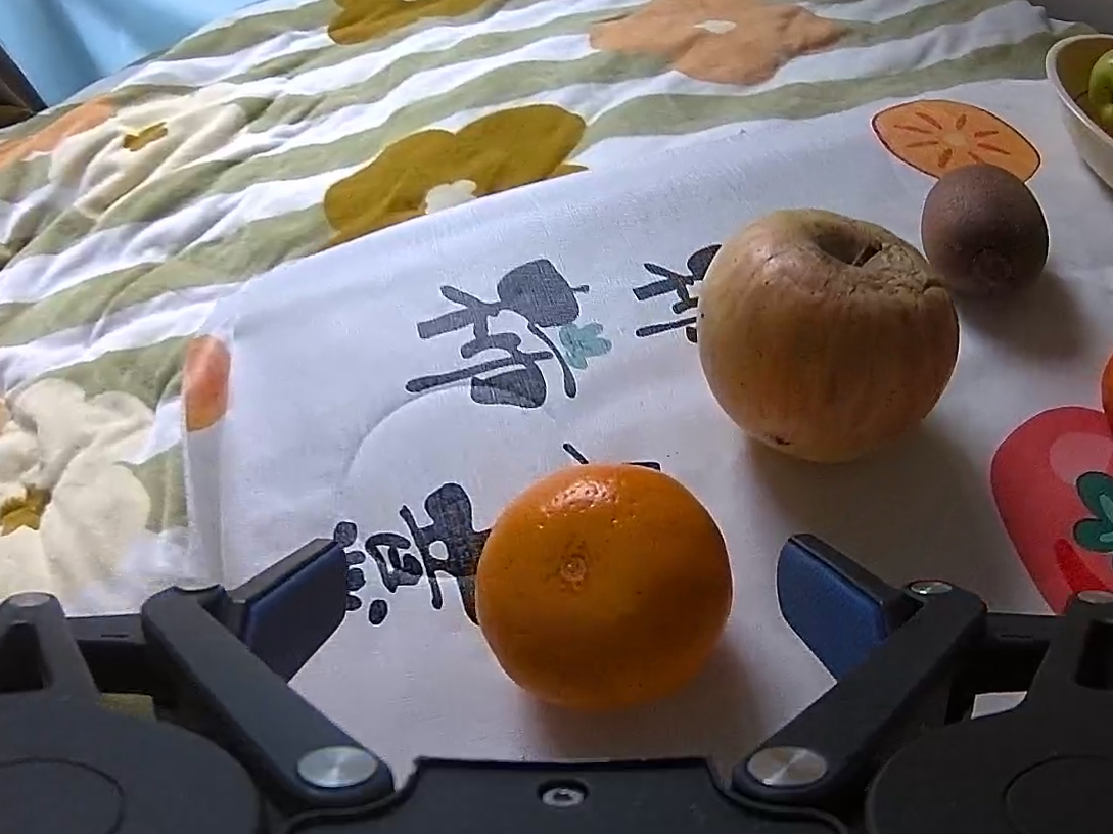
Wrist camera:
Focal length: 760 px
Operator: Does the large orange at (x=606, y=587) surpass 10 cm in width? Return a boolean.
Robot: false
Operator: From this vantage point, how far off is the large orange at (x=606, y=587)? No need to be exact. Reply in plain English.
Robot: The camera is 16 cm from the large orange at (x=606, y=587).
